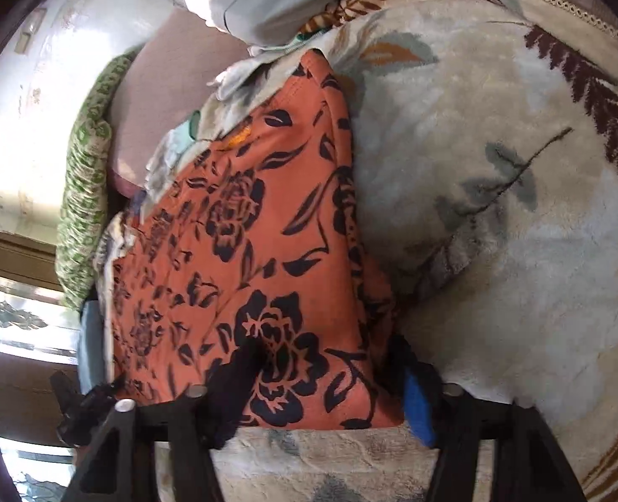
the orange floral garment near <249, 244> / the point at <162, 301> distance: 151 mm.
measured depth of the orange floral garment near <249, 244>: 153 mm.
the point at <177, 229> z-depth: 251 mm.
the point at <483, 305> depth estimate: 90 mm.
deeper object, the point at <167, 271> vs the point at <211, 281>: The point at <167, 271>.
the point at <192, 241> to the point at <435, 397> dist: 218 mm.
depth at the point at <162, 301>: 233 mm.
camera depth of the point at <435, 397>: 64 mm.
